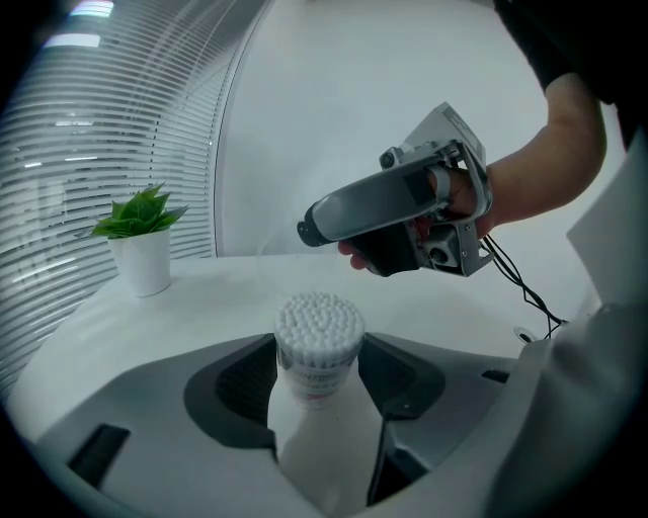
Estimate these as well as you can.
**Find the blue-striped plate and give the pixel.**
Not in the image

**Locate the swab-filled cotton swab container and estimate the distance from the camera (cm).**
(318, 339), 7.5 cm

